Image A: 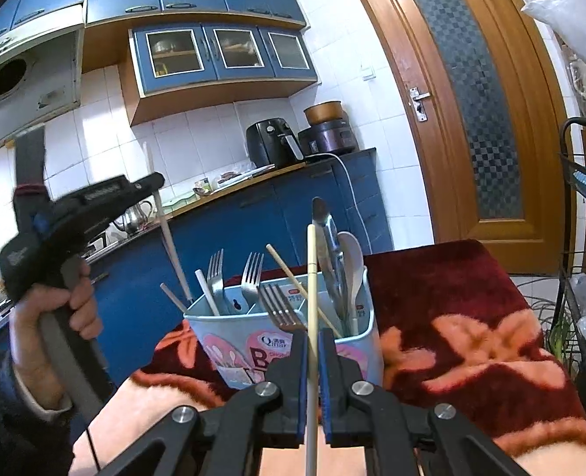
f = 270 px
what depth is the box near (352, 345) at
Around 7.9 inches.

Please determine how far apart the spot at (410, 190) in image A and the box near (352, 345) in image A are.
Around 56.0 inches.

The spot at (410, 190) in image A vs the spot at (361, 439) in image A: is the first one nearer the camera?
Nope.

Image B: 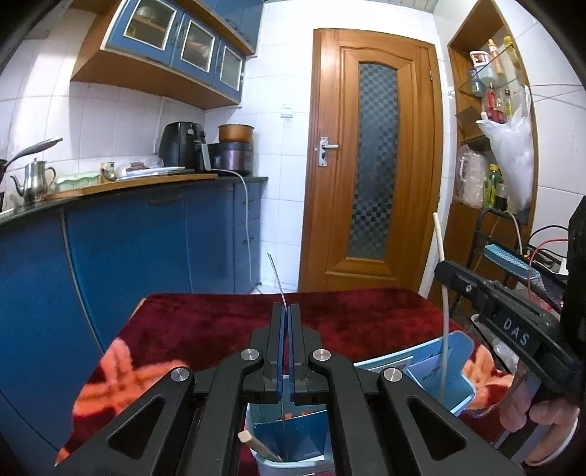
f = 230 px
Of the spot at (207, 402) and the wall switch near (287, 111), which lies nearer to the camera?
The spot at (207, 402).

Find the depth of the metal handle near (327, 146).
Around 46.6 inches.

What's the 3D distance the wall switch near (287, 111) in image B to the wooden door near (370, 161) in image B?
Around 24.3 inches.

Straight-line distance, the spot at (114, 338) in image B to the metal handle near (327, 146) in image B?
Around 52.2 inches.

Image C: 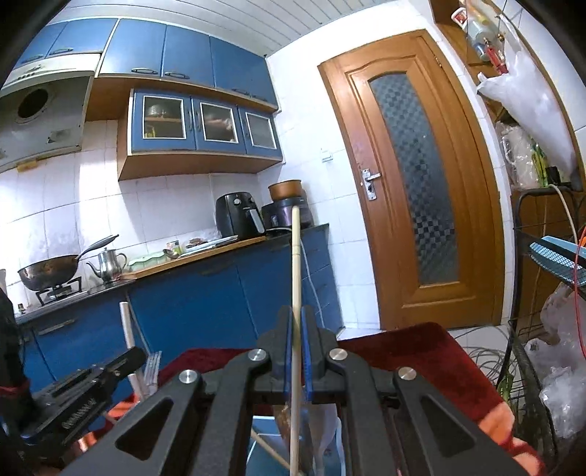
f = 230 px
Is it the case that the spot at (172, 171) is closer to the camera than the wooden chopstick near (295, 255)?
Nope.

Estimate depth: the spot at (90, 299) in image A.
Around 6.2 inches.

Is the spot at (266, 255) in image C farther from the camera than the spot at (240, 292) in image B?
Nope.

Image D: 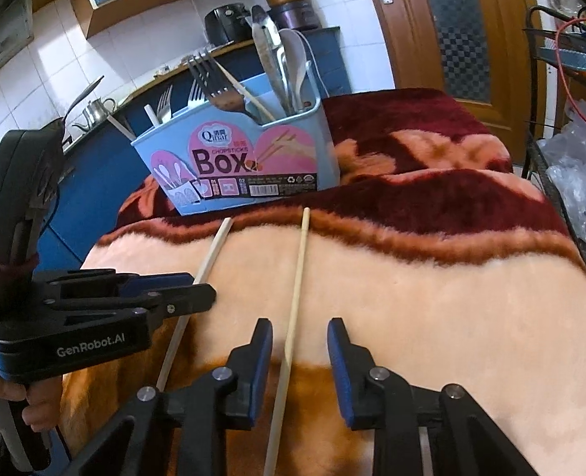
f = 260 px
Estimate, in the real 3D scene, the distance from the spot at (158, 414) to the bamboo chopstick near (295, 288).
Around 4.1 inches.

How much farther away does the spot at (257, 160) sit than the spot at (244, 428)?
Around 5.7 inches.

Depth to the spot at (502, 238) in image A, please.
Around 41.9 inches.

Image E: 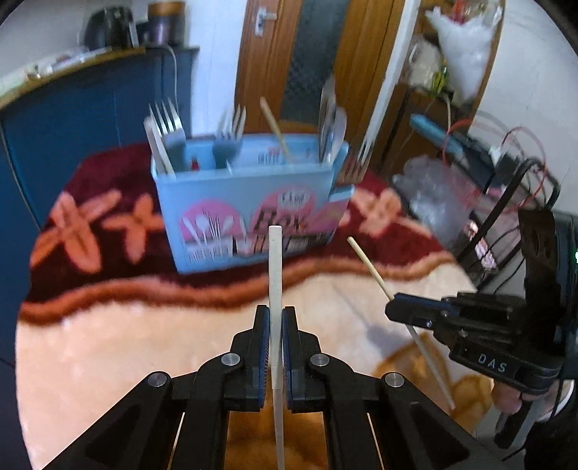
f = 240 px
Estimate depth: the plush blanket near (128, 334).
Around 6.1 inches.

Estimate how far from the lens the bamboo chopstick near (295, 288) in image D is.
Around 5.8 inches.

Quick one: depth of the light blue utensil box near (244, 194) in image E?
Around 7.0 inches.

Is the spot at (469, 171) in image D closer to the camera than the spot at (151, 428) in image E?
Nope.

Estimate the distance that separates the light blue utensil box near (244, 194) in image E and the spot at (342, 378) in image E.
Around 5.7 inches.

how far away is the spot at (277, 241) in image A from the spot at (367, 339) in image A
Around 33.4 inches.

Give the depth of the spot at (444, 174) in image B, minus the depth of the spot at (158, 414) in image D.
41.5 inches.

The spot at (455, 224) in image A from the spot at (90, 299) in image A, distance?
Around 57.7 inches.

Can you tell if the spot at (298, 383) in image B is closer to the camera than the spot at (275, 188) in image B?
Yep.

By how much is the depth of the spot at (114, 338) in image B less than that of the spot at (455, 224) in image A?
29.4 inches.

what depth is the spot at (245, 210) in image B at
Around 49.2 inches.

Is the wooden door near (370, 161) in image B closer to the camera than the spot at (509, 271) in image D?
Nope.

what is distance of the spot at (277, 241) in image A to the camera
Around 40.9 inches.

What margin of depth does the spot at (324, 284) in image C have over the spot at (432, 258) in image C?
Around 13.4 inches.

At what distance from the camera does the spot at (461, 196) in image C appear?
Around 36.4 inches.

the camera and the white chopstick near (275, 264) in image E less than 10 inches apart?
Yep.

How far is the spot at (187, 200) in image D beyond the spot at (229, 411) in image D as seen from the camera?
Around 7.8 inches.

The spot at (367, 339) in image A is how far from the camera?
Around 7.9 inches.

